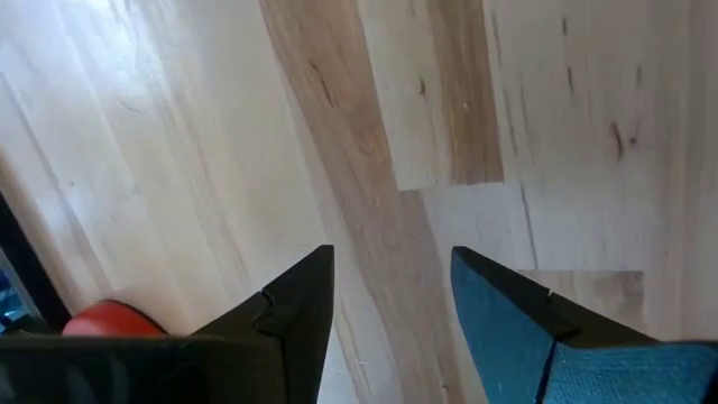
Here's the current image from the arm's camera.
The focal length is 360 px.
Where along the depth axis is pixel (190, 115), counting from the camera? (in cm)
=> About 19.8 cm
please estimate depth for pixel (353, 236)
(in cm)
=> About 18.3 cm
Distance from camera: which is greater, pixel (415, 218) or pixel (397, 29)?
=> Pixel (415, 218)
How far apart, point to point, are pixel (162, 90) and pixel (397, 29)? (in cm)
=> About 13.8 cm
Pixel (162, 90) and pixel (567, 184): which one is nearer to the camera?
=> Pixel (567, 184)
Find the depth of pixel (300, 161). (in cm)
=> About 18.1 cm
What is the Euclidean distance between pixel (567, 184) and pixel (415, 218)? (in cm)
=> About 6.2 cm
